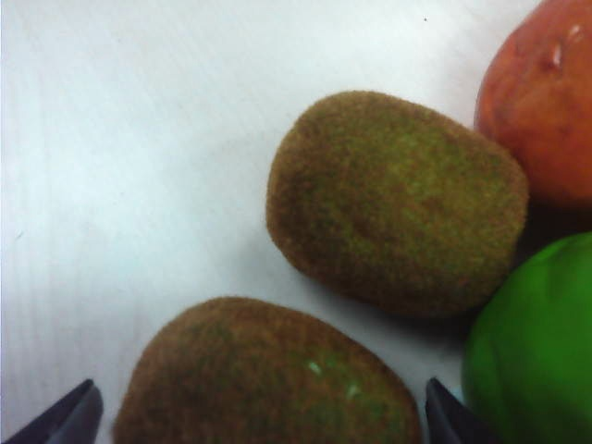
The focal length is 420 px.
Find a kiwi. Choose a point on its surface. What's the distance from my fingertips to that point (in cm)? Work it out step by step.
Where the fingertips would meet: at (262, 384), depth ≈ 9.6 cm
Kiwi: at (398, 207), depth ≈ 9.8 cm
Forward = object depth − fingertip depth = 9.8 − 9.6 = 0.2 cm
Right of the fingertips ≈ 3.2 cm
Down from the fingertips ≈ -4.0 cm
Straight-line distance = √(forward² + right² + down²) = √(0.2² + 3.2² + (-4.0)²) = 5.1 cm
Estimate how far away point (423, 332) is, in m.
0.138
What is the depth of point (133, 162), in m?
0.148
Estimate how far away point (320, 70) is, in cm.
16.6
